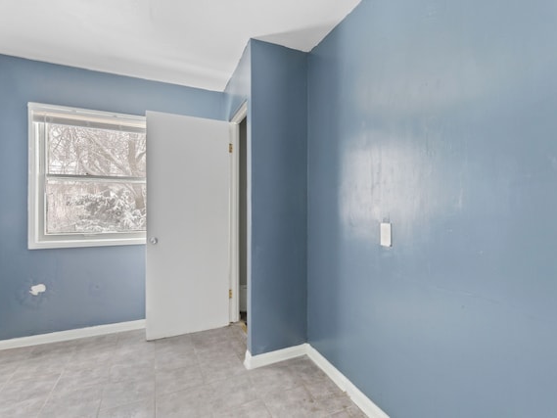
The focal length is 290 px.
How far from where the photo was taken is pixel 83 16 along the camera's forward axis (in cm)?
206

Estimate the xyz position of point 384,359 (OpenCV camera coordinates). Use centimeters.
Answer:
(60, 85, 161)

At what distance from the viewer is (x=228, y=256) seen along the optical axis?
297 centimetres

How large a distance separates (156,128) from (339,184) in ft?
5.86

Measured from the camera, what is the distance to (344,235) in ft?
6.44

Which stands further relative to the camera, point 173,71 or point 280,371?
point 173,71

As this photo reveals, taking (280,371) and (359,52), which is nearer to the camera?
(359,52)

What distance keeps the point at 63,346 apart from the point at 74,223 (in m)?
1.09

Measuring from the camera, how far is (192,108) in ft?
10.6

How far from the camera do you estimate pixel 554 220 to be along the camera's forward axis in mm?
905

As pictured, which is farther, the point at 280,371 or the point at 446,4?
the point at 280,371

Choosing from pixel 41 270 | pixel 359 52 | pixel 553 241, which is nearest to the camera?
pixel 553 241

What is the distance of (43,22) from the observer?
213 cm

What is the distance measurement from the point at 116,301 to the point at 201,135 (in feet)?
6.01

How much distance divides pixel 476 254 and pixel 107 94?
331 cm

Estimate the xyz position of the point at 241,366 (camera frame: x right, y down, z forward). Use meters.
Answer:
(-0.28, 1.20, 2.21)

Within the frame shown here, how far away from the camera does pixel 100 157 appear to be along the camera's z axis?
291 centimetres

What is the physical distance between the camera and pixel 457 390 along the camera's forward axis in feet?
3.98

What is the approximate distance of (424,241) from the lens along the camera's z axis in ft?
4.47

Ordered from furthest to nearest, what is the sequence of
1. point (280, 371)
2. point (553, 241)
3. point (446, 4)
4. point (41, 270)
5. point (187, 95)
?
point (187, 95) → point (41, 270) → point (280, 371) → point (446, 4) → point (553, 241)

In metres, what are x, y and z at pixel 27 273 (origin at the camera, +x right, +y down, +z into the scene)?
(-2.21, 0.57, 2.64)

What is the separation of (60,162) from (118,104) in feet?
2.54

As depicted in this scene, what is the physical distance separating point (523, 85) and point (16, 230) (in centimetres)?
359
